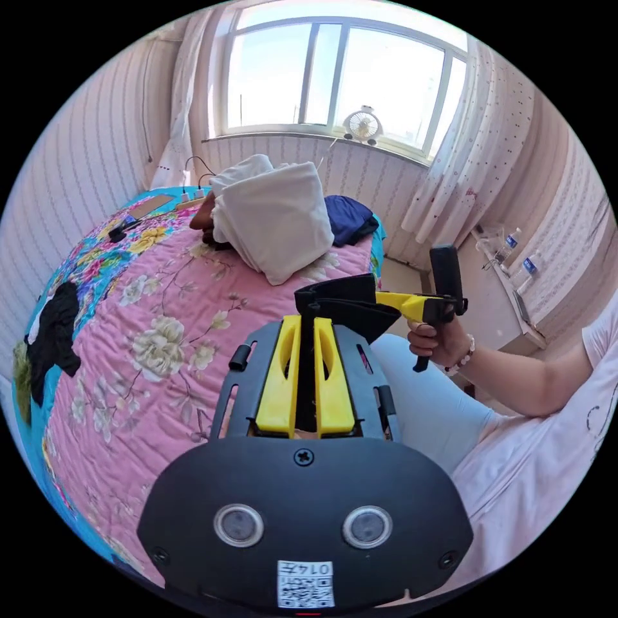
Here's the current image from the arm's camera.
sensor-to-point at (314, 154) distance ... 1.32 m
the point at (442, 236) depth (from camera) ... 1.42 m
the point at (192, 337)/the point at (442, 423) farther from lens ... the point at (192, 337)
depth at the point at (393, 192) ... 1.43 m
